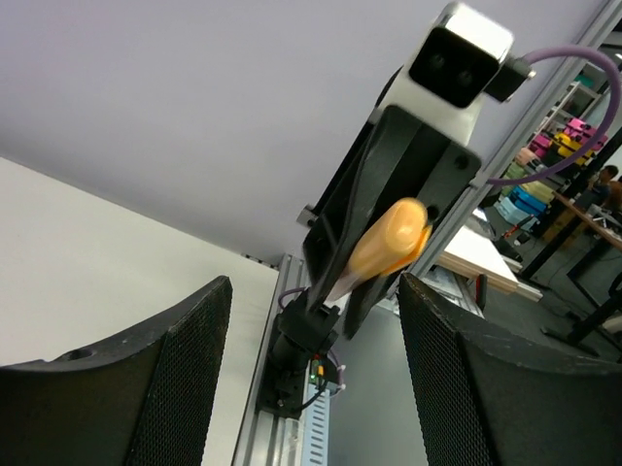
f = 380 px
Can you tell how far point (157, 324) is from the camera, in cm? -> 9.7 cm
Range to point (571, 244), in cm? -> 416.7 cm
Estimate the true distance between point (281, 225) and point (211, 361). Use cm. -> 74.6 cm
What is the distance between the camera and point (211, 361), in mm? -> 121 mm
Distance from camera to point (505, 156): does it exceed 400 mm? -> yes
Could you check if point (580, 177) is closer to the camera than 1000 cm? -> yes
